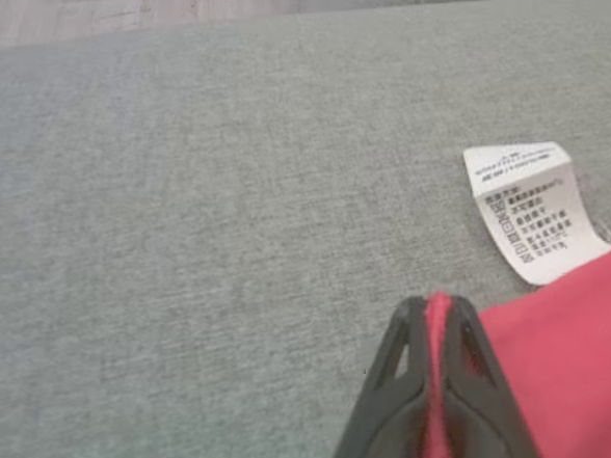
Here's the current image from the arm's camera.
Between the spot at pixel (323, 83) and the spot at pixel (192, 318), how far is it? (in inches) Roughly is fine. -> About 4 inches apart.
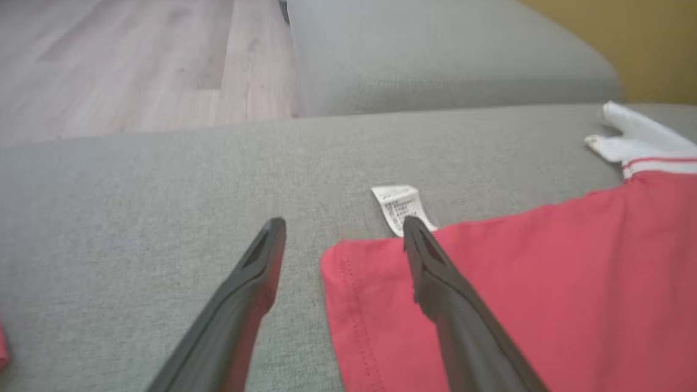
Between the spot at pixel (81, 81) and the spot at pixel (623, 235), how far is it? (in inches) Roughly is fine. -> About 56 inches apart.
